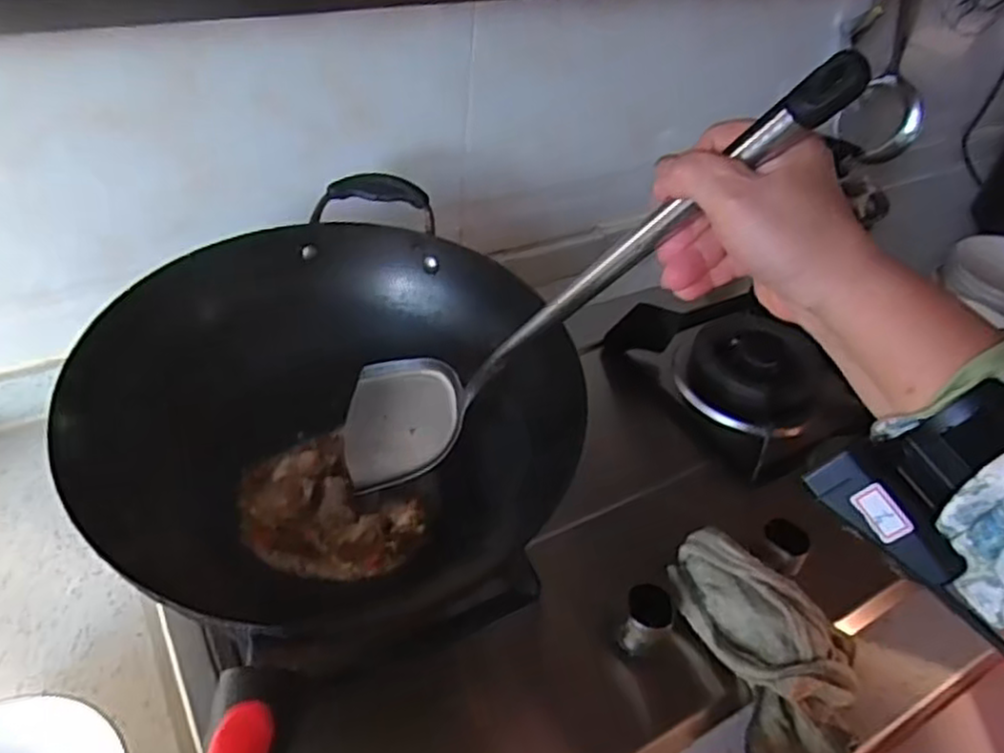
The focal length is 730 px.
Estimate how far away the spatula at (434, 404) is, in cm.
41.9
